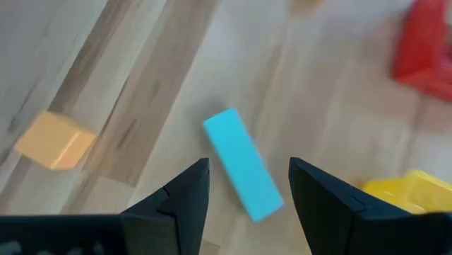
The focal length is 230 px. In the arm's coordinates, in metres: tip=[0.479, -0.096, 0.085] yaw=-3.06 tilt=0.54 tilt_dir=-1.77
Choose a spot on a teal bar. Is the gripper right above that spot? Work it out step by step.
Teal bar: pixel (243, 164)
Going straight down, the gripper lands at: (228, 166)
Gap right in the image ≈ 0.012 m
Gap up in the image ≈ 0.002 m
Image right, in the arm's axes = (cos(yaw), sin(yaw)) = (cos(-3.06), sin(-3.06)) = (-0.997, -0.082)
Image up, in the arm's axes = (-sin(yaw), cos(yaw)) = (0.082, -0.997)
Move = gap right × image right + gap up × image up = 0.012 × (-0.997, -0.082) + 0.002 × (0.082, -0.997) = (-0.012, -0.003) m
New position = tip + move = (0.479, -0.096) + (-0.012, -0.003) = (0.467, -0.099) m
Distance to move = √((-0.012)² + (-0.003)²) = 0.012 m
Lined up (within 0.02 m)? 0.012 < 0.02, so yes
